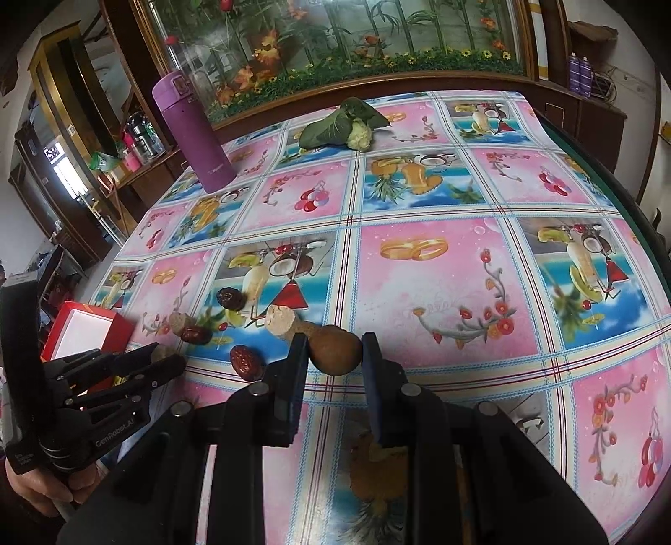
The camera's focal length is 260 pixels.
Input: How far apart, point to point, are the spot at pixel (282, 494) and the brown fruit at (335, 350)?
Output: Approximately 9.8 cm.
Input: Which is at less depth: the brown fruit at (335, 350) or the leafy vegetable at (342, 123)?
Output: The brown fruit.
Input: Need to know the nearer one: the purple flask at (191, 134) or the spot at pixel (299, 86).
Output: The purple flask at (191, 134).
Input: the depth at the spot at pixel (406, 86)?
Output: Approximately 86.4 cm.
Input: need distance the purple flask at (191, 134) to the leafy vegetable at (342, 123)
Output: Approximately 23.5 cm.
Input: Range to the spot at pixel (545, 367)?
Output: Approximately 11.0 cm.
